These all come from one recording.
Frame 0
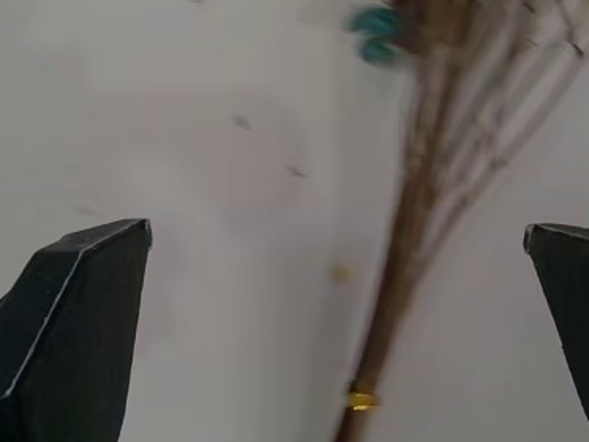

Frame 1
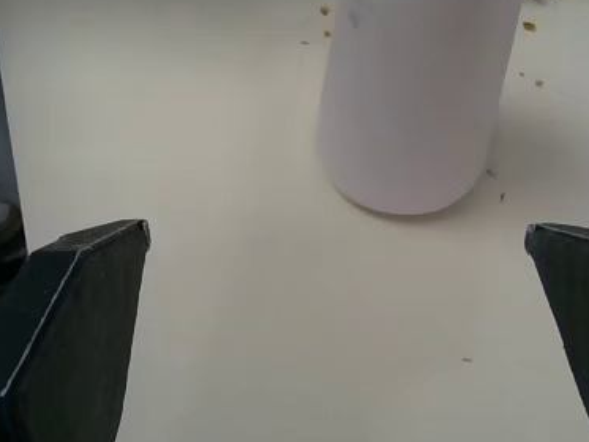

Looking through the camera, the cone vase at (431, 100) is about 23.1 cm away.
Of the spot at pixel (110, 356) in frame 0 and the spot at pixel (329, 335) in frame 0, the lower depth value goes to the spot at pixel (110, 356) in frame 0.
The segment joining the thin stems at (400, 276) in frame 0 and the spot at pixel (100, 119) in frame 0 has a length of 10.5 cm.
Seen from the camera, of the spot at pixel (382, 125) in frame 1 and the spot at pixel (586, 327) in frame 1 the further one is the spot at pixel (382, 125) in frame 1.
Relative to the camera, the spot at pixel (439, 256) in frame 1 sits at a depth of 28.6 cm.
